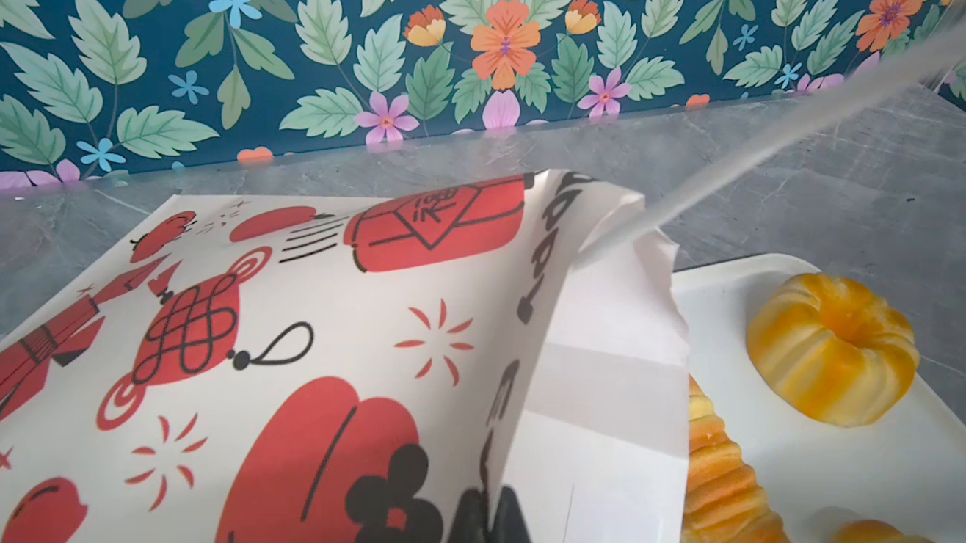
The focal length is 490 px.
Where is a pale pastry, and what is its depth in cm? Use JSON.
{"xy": [831, 345], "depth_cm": 29.5}
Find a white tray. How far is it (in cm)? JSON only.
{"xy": [909, 471], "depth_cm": 29.4}
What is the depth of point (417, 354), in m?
0.140
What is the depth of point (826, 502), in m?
0.280
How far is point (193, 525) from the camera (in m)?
0.131
